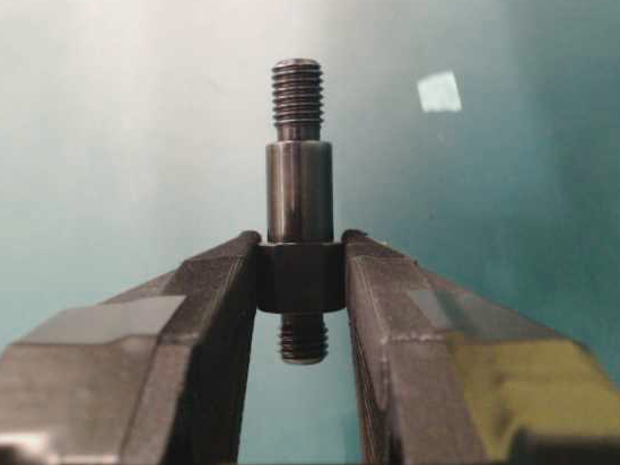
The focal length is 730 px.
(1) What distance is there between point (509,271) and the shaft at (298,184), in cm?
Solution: It's about 6.8 cm.
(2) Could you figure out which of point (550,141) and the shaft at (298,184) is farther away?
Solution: Point (550,141), I'd say.
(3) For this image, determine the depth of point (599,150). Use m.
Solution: I'd say 0.196 m.
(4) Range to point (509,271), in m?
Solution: 0.192 m or so.
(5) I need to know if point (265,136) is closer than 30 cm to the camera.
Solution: yep
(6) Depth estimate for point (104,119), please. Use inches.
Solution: Roughly 9.1 in from the viewpoint.
